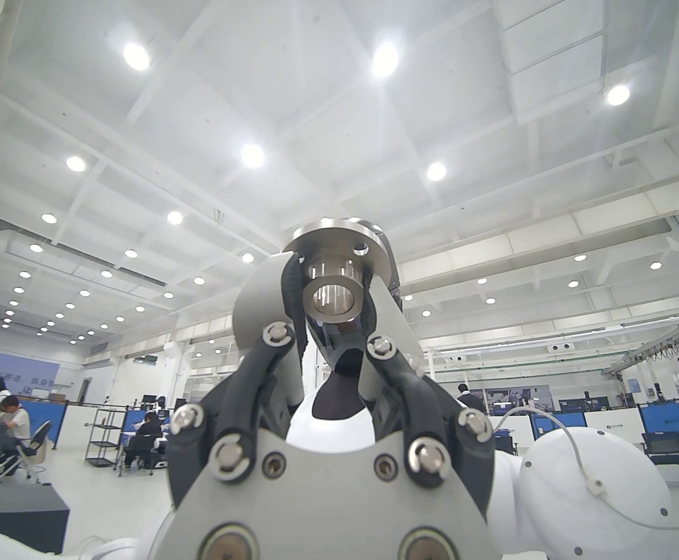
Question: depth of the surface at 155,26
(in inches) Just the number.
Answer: 74.9

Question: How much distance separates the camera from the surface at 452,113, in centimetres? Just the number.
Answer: 266.4

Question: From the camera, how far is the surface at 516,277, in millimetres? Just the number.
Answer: 4465

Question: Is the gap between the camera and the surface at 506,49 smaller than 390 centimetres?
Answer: yep

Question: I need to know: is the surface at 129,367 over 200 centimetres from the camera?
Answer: yep

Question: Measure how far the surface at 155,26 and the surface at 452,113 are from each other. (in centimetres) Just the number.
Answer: 276.5

